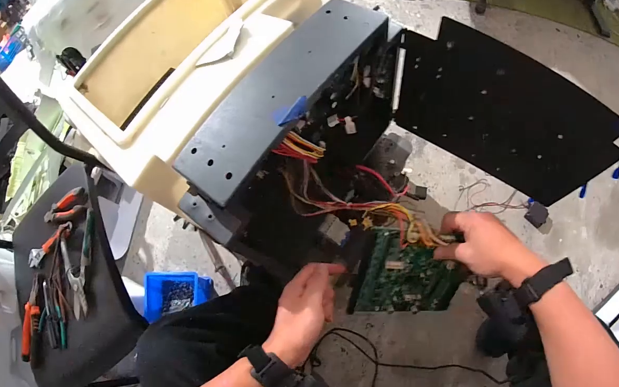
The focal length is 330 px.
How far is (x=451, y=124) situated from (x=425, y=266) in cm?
23.7

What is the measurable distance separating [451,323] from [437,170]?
0.43m

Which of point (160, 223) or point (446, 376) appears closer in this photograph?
point (446, 376)

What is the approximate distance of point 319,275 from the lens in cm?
36.5

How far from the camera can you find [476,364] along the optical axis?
64.5cm

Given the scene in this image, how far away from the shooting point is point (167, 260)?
946 mm

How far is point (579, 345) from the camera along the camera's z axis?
19.9cm

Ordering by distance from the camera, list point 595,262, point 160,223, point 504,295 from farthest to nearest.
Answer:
point 160,223 > point 595,262 > point 504,295

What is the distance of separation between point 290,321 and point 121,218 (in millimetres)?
998

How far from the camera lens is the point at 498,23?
3.457 feet

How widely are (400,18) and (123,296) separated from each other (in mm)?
1297

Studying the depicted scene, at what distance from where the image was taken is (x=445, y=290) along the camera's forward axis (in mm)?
421

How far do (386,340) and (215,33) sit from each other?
0.73m

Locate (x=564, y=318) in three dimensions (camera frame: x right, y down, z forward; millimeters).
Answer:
(242, 120, 223)

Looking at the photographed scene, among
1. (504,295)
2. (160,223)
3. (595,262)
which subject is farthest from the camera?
(160,223)

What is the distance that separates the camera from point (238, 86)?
1.036ft

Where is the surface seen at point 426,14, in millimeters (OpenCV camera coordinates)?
(452, -760, 1136)

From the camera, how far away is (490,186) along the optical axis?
0.82m

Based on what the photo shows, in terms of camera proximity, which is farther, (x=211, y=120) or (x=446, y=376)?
(x=446, y=376)

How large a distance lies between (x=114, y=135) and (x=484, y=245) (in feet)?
1.50

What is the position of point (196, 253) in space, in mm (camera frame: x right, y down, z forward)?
(-347, 173, 930)

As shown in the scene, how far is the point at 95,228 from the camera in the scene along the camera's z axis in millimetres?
485

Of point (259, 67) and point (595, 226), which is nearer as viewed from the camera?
point (259, 67)
